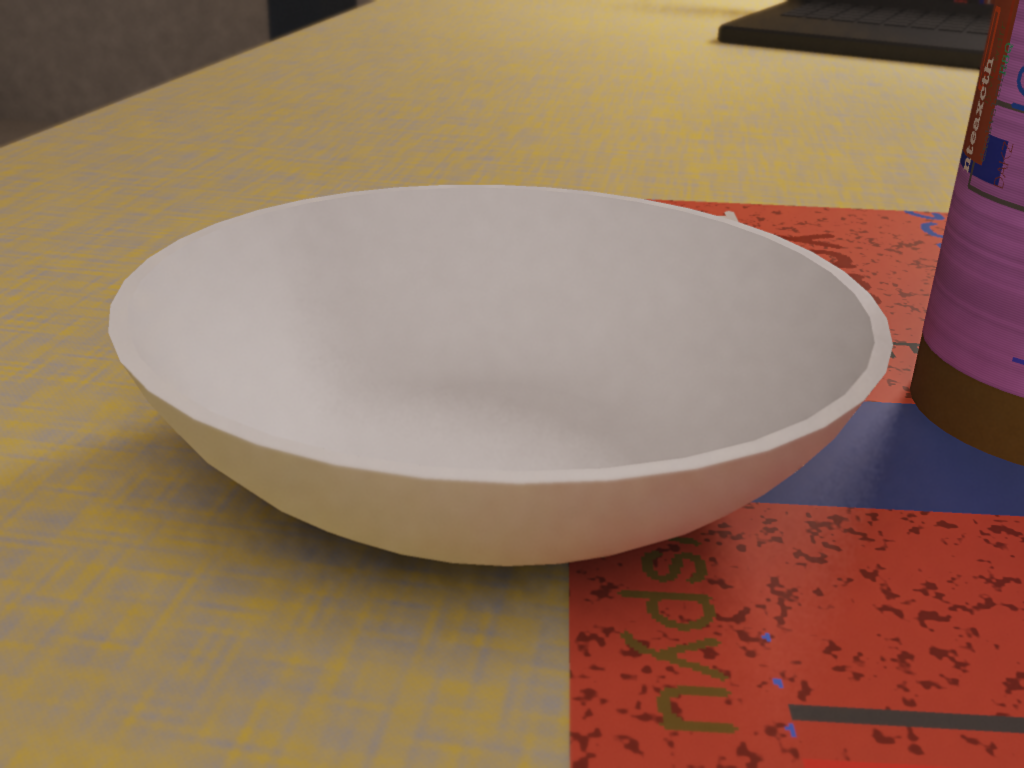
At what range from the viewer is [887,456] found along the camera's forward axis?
0.742 feet

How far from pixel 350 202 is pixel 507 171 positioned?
0.18 m

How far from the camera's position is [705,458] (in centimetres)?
14.6

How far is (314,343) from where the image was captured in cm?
23.8

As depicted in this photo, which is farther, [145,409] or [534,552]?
[145,409]

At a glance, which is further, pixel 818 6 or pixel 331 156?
pixel 818 6

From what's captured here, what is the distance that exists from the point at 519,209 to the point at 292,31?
2190 mm

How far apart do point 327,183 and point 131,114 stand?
0.15 meters

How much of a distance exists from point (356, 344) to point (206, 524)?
0.06 meters

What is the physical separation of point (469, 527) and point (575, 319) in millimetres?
115

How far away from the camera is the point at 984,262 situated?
22.0cm

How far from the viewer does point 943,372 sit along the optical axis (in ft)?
0.77

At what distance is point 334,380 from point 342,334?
1.4 centimetres

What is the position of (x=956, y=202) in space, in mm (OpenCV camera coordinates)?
(96, -39, 230)

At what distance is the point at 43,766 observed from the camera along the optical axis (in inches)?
5.64

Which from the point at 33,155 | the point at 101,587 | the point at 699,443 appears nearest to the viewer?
the point at 101,587

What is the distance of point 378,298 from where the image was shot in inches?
9.93

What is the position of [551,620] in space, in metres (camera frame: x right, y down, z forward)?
(0.006, 0.039, 0.174)

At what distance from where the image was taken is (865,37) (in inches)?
28.18

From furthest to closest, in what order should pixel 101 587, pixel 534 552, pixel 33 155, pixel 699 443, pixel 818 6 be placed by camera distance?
pixel 818 6 → pixel 33 155 → pixel 699 443 → pixel 101 587 → pixel 534 552

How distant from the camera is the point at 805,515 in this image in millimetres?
205

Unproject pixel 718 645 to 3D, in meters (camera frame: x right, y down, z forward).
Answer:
(0.033, 0.042, 0.170)
